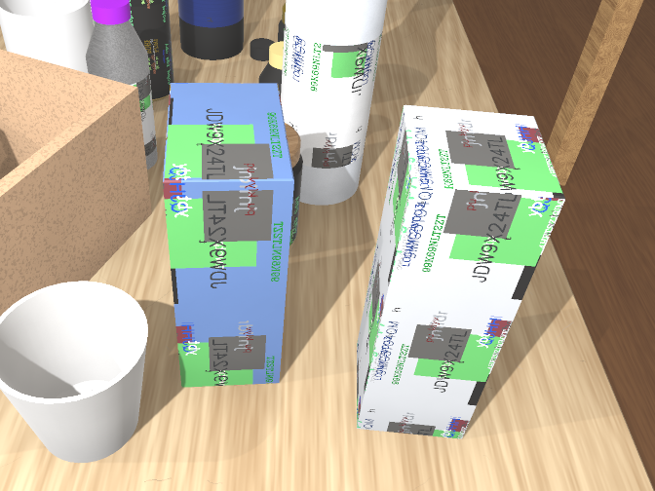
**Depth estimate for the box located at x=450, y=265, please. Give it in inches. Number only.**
12.5

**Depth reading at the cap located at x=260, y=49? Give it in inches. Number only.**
30.0

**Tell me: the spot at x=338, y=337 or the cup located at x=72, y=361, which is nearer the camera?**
cup located at x=72, y=361

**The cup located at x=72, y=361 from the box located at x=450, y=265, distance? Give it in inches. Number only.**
9.6

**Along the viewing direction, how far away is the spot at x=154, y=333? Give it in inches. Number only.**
18.0

